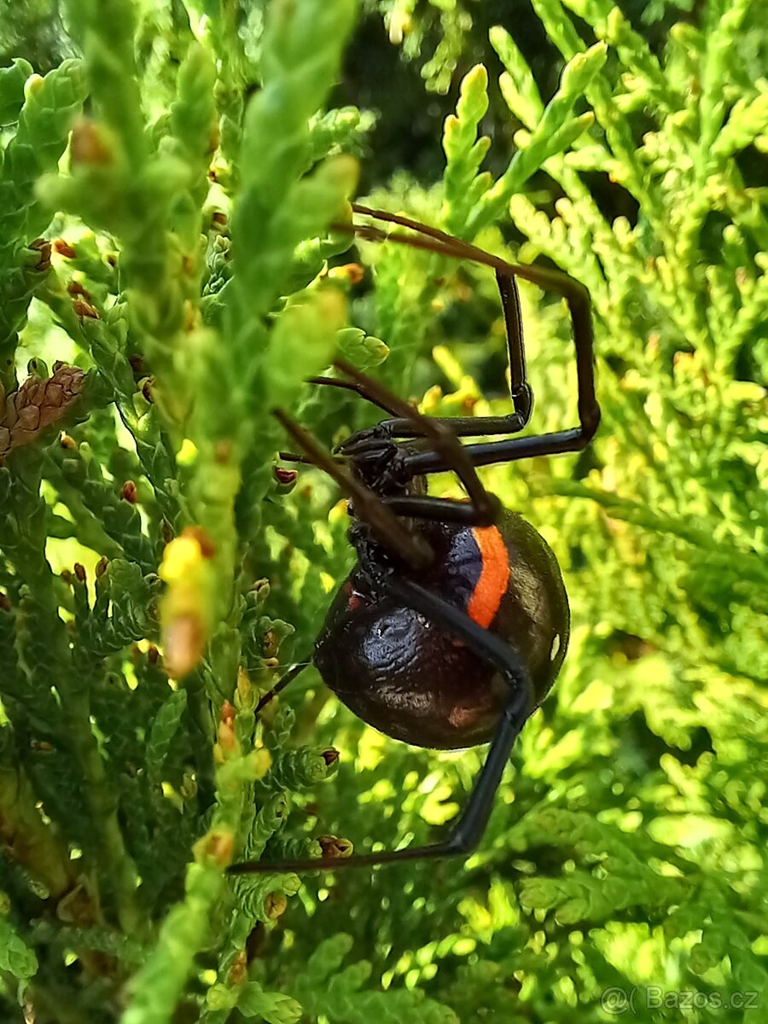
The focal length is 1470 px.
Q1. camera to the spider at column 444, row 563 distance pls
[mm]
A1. 70 mm

